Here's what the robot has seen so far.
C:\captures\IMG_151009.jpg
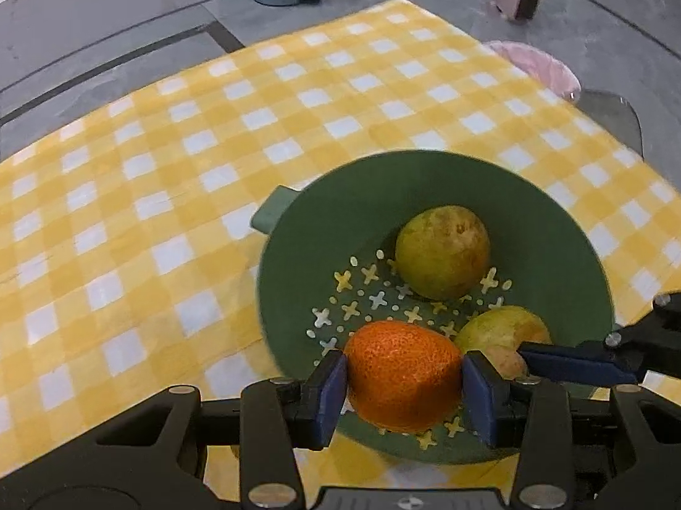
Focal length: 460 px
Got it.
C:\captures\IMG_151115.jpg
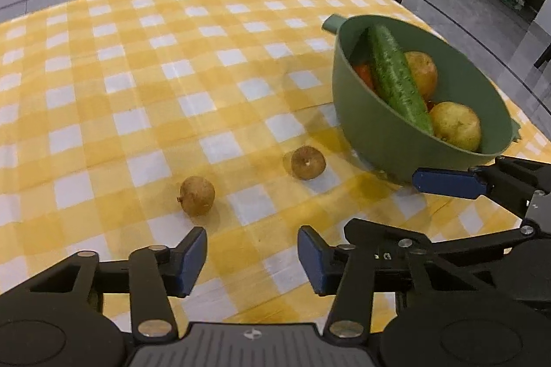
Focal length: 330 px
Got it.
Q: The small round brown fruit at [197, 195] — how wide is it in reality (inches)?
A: Somewhere near 1.0 inches.
